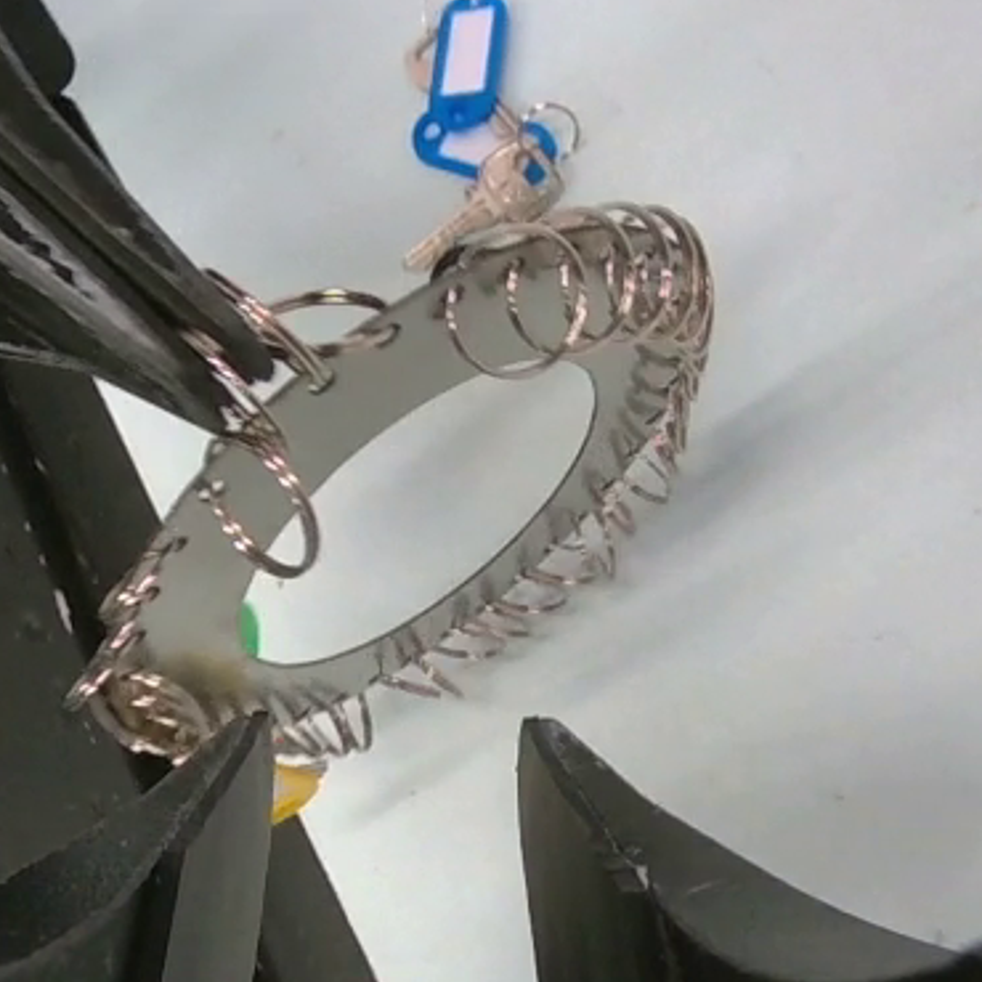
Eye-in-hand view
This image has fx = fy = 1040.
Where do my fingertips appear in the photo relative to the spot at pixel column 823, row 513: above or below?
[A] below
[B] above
A
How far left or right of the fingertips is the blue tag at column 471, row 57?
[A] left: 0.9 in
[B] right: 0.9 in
B
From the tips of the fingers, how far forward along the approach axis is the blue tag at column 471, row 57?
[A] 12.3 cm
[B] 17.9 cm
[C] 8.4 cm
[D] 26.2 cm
D
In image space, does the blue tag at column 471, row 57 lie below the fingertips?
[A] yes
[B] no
B
